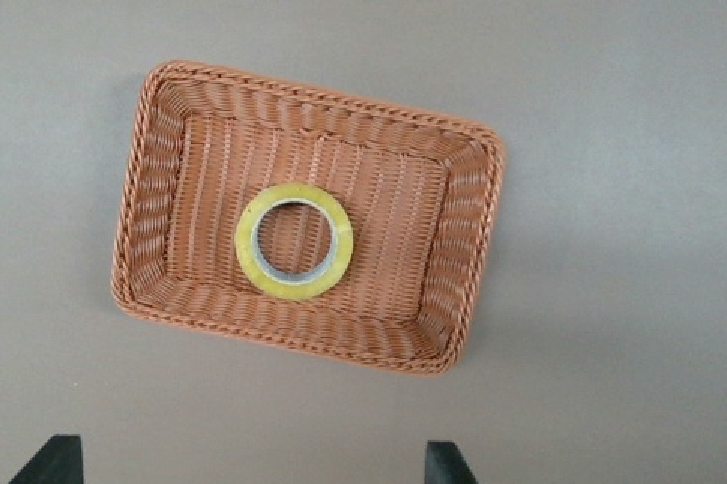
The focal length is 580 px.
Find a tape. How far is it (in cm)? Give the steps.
Position in the image: (293, 239)
Edges: (253, 199), (335, 281)
Size in the image = √((335 − 253)² + (281 − 199)²) = 116 px
True size ≈ 11.5 cm
Distance from the camera = focal length × true size ÷ size in the image = 580 × 11.5 ÷ 116 = 57.5 cm
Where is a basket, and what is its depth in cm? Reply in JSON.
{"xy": [469, 245], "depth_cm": 55.5}
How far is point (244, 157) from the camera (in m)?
0.600
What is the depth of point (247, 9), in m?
0.588
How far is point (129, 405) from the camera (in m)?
0.631
